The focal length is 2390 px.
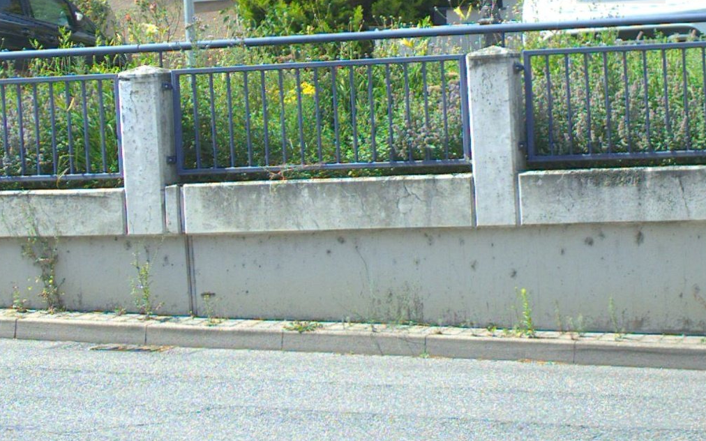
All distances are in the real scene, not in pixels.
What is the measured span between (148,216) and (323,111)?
4.73ft

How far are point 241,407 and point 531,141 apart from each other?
410cm

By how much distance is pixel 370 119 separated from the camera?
17148mm

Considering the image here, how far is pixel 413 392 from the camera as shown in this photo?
13621 mm

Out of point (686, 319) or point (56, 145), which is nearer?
point (686, 319)

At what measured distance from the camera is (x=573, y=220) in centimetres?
1599

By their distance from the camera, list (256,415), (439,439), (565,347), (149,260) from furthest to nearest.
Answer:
(149,260)
(565,347)
(256,415)
(439,439)

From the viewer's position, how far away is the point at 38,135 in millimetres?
17436

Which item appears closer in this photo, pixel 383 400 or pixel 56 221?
pixel 383 400

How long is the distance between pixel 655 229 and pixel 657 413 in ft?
10.7

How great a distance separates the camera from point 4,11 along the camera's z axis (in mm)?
19201

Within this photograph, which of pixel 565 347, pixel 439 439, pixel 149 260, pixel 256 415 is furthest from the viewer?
pixel 149 260

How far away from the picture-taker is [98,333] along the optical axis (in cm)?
1669

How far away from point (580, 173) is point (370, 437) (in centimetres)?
479

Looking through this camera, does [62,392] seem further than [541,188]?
No

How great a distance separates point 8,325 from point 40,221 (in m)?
0.80

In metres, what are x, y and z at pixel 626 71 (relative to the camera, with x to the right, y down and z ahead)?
(1.89, -1.03, 16.65)

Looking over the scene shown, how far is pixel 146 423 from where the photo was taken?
11917 mm

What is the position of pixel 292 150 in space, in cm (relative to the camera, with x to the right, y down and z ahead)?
(-43, -49, 1687)

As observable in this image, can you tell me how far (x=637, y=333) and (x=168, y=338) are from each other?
10.6 feet

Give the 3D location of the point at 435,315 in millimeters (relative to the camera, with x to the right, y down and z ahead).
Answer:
(565, 641, 16388)

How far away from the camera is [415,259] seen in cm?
1643

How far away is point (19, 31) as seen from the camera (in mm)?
19318
